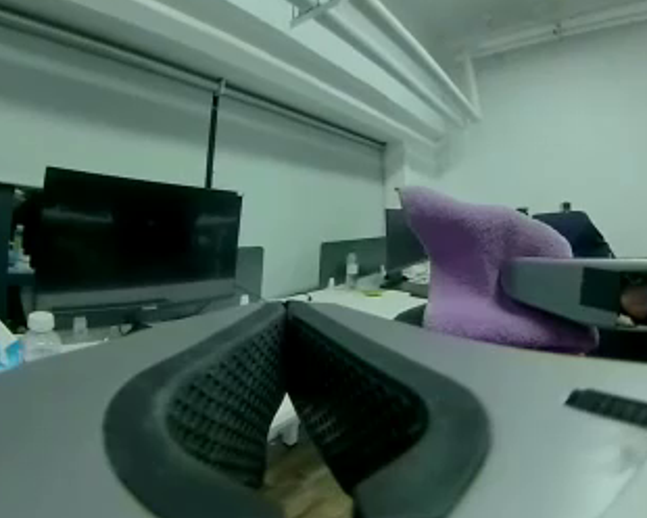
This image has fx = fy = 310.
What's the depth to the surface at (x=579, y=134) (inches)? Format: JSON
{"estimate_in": 103.4}
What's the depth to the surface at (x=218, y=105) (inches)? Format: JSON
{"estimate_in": 55.6}
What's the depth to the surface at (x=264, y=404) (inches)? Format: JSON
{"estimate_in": 4.3}
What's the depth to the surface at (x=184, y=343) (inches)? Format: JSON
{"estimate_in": 3.3}
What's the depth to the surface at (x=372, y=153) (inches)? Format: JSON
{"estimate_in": 106.1}
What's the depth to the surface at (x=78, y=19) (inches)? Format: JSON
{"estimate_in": 28.2}
